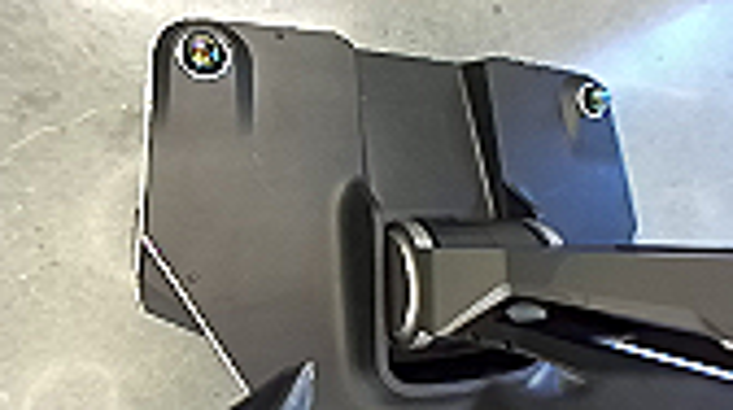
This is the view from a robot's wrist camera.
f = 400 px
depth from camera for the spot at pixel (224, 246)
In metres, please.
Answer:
0.395
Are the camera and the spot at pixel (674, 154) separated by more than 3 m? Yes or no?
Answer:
No
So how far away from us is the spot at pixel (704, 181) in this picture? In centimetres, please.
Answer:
112.9
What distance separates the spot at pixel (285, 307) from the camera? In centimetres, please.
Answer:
39.6
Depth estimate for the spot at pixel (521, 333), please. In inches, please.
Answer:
11.3
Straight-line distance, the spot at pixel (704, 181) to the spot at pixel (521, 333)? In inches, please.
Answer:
47.6
